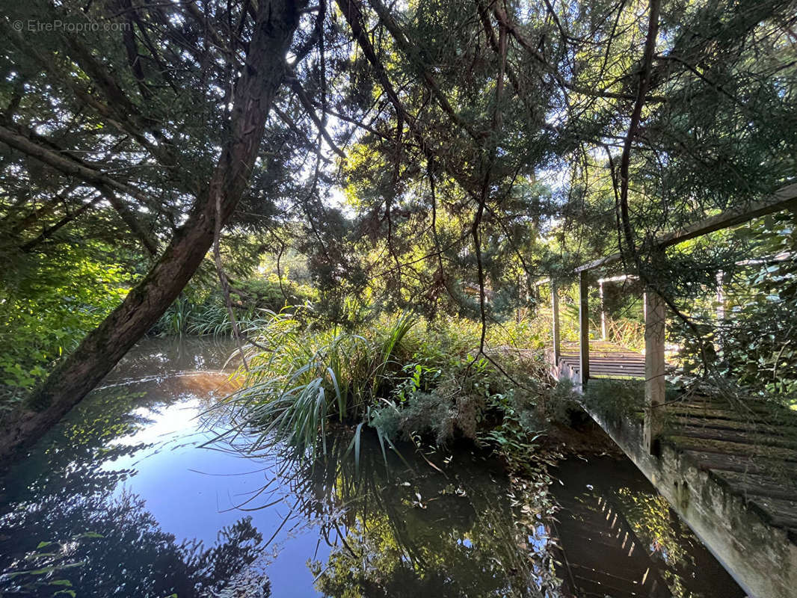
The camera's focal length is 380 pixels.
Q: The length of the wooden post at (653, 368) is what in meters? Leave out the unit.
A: 0.94
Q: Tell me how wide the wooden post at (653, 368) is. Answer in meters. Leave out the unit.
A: 0.10
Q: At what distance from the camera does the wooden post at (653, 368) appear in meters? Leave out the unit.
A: 2.22
